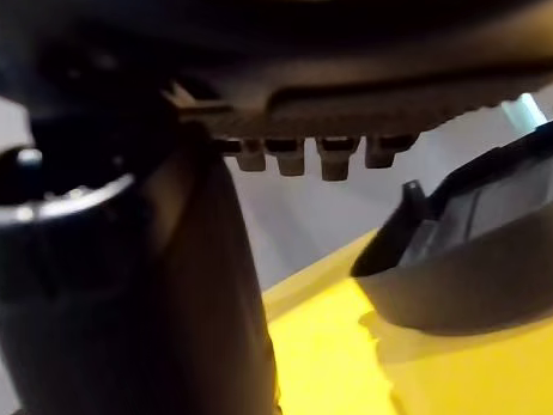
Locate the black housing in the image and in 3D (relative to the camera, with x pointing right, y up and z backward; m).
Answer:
(499, 249), at (0.091, -0.017, -0.147)

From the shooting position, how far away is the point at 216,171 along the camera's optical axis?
6.8 cm

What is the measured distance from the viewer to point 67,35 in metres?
0.050

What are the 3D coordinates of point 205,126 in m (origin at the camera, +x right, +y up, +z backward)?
(-0.012, 0.014, -0.063)

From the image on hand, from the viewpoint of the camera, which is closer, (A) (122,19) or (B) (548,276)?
(A) (122,19)

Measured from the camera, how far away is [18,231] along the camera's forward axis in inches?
1.94

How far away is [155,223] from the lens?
0.055 metres

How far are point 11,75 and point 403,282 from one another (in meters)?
0.153

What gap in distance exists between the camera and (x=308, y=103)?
2.34 inches

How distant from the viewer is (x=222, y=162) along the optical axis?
0.230 feet

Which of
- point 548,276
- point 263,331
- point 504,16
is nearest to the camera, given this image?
point 504,16

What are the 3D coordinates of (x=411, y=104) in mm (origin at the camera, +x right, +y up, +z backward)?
(23, 18, -62)

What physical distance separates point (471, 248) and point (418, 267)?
0.022m

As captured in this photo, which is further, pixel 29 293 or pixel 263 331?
pixel 263 331

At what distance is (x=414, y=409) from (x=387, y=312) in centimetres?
4.9

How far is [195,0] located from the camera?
48 millimetres

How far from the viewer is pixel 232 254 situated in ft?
0.239

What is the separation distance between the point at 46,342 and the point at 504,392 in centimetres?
12.1
